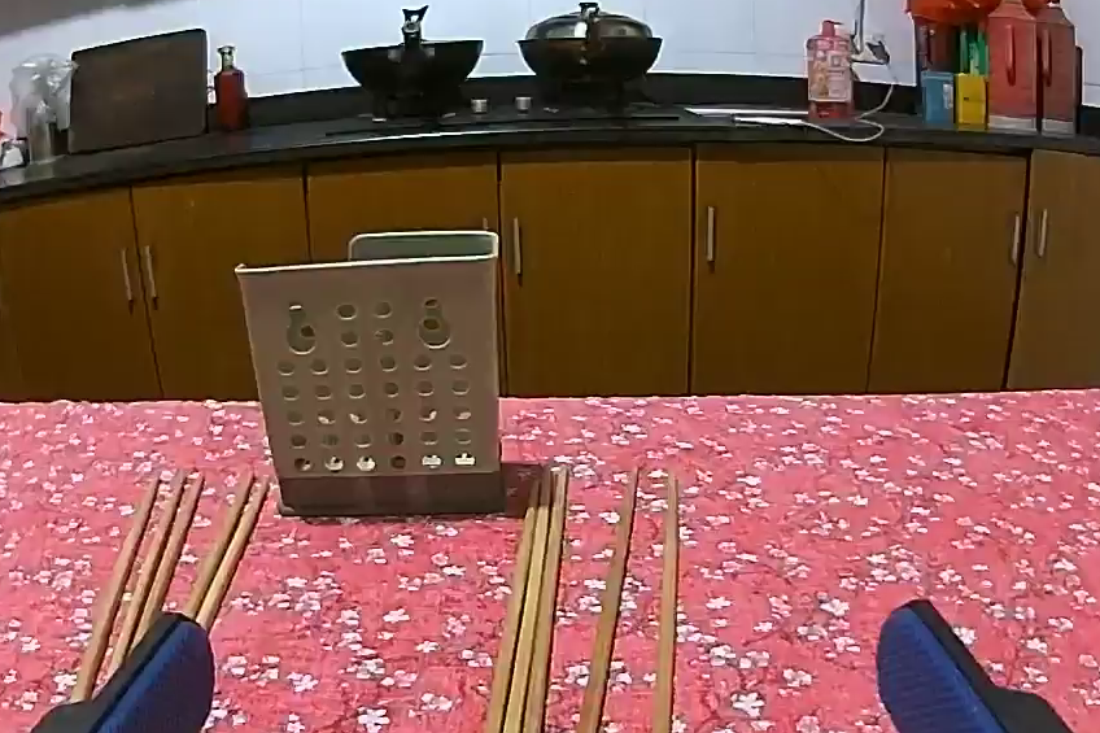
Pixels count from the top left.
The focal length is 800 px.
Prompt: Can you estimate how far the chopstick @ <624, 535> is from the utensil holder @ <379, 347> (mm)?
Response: Straight line: 157 mm.

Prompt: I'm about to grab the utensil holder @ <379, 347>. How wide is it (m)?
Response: Close to 0.129 m.

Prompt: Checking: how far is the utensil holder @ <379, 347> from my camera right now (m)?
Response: Depth: 0.398 m.

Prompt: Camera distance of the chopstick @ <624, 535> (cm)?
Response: The camera is 40.5 cm from the chopstick @ <624, 535>.

